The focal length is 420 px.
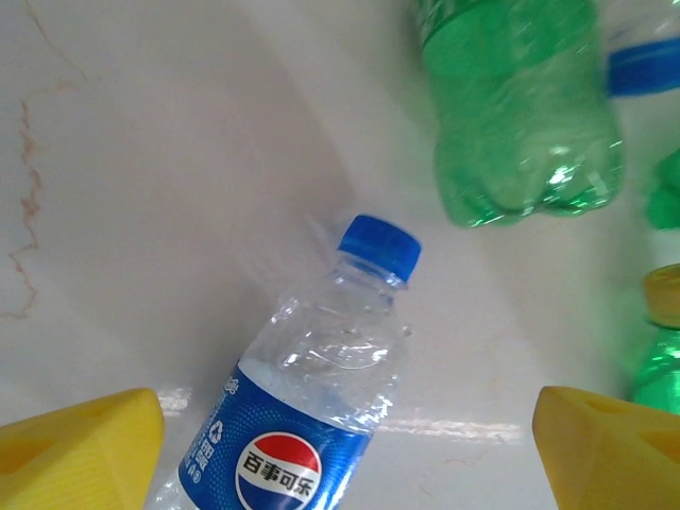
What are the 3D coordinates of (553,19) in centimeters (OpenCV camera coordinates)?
(6.6, -7.3, 12.9)

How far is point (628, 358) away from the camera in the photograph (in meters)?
0.206

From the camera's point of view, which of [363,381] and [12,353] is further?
[12,353]

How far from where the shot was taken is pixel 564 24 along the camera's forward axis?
0.425 ft

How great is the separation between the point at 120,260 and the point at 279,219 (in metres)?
0.067

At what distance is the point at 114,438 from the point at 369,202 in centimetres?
13.2

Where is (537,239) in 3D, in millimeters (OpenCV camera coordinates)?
(92, -7, 194)

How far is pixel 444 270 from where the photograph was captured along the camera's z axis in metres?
0.189

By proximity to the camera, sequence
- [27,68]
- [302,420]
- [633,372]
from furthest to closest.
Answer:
[633,372]
[27,68]
[302,420]

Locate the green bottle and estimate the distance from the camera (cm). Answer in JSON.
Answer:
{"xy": [521, 117], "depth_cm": 13.1}

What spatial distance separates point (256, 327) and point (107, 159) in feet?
0.299

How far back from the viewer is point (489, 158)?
135 millimetres

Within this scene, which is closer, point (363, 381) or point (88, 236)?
point (363, 381)

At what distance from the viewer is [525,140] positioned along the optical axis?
0.129 meters

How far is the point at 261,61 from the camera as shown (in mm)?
172

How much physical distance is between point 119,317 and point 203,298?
0.035m

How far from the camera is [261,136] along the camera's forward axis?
0.174 m

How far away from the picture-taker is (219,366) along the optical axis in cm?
17.8

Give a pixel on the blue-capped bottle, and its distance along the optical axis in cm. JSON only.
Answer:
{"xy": [308, 414], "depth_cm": 13.0}
